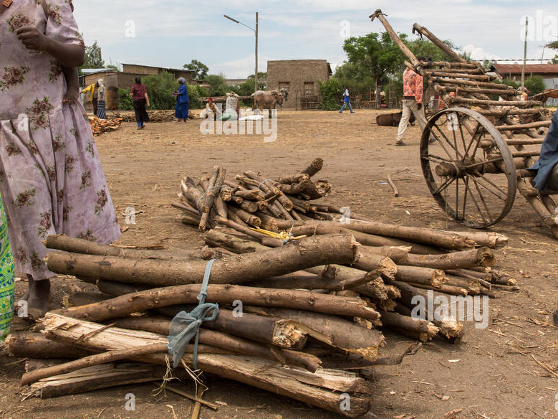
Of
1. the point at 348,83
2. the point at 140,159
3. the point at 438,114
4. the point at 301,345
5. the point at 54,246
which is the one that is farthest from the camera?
the point at 348,83

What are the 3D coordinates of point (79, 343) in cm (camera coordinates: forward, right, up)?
(232, -81, -54)

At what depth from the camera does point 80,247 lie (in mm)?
2763

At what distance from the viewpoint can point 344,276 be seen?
2.53 meters

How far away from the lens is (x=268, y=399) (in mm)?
2343

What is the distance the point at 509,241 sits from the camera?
16.2 ft

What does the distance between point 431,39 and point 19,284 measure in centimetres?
607

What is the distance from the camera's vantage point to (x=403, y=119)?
12713 millimetres

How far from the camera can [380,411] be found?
7.60 ft

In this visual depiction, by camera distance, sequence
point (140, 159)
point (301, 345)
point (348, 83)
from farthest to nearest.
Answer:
point (348, 83), point (140, 159), point (301, 345)

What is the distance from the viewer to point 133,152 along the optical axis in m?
12.2

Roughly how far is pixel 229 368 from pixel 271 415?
0.74 feet

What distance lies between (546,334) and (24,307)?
2754mm

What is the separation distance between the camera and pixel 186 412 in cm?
223

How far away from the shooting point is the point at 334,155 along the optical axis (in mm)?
11304

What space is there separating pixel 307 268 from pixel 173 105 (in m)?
29.8

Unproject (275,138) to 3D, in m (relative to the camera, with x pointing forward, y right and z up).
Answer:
(15.48, -0.10, 1.92)

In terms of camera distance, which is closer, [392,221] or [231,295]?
[231,295]

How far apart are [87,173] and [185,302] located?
1078mm

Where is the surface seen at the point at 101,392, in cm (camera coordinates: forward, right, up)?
(237, -73, -74)

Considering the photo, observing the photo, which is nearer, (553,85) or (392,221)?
(392,221)

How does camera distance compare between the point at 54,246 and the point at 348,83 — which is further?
the point at 348,83

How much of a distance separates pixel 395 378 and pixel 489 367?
0.48 meters
